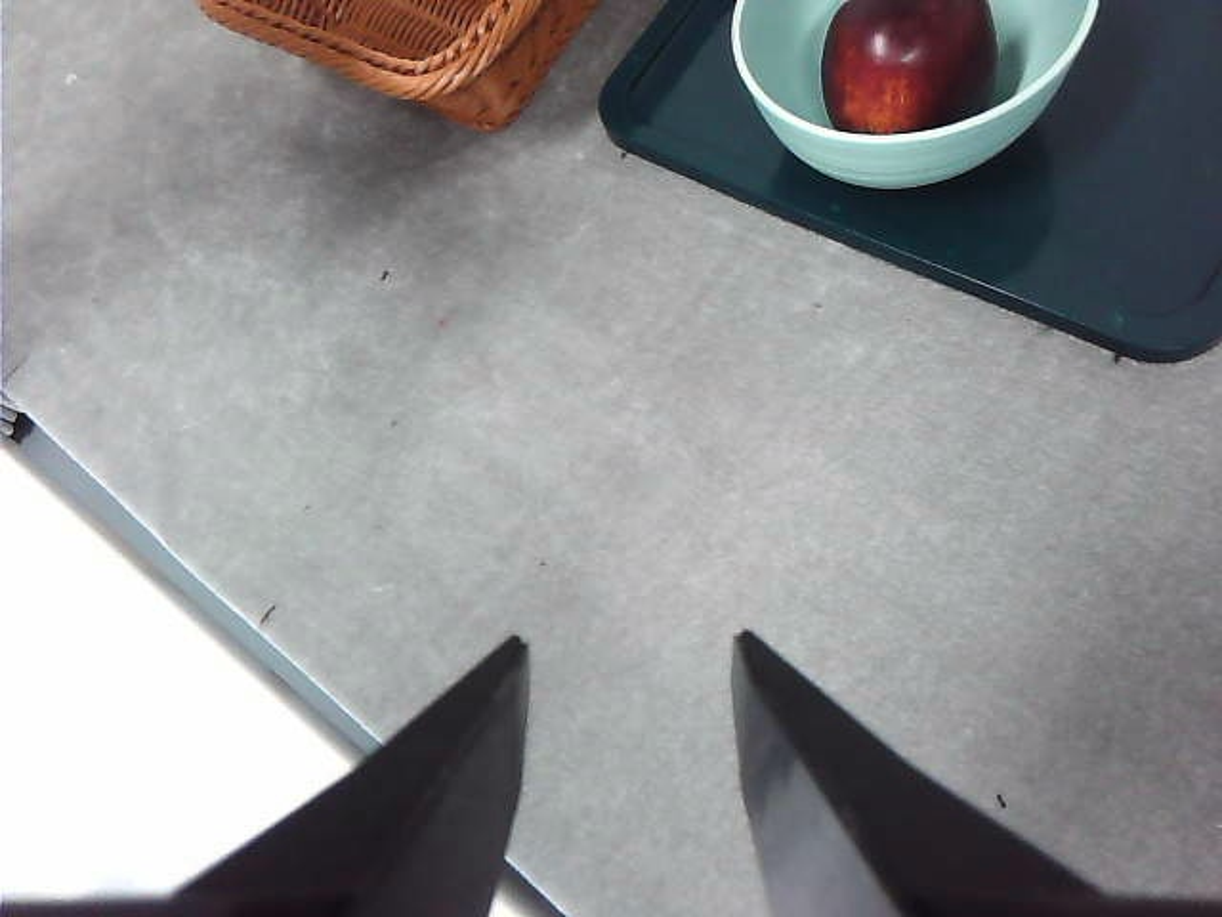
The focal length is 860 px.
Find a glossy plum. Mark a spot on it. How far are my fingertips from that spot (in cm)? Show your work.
Where the fingertips would meet: pixel (633, 662), depth ≈ 12.3 cm
Glossy plum: pixel (907, 63), depth ≈ 29.2 cm
Forward = object depth − fingertip depth = 29.2 − 12.3 = 16.9 cm
Right of the fingertips ≈ 9.4 cm
Down from the fingertips ≈ -16.2 cm
Total distance = √(forward² + right² + down²) = √(16.9² + 9.4² + (-16.2)²) = 25.2 cm
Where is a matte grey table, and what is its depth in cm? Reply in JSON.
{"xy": [575, 480], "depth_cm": 33.0}
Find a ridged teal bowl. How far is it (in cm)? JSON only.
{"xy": [898, 157], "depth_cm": 28.3}
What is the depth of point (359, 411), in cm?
37.2
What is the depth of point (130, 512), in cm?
39.0
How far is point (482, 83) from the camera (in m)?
0.374
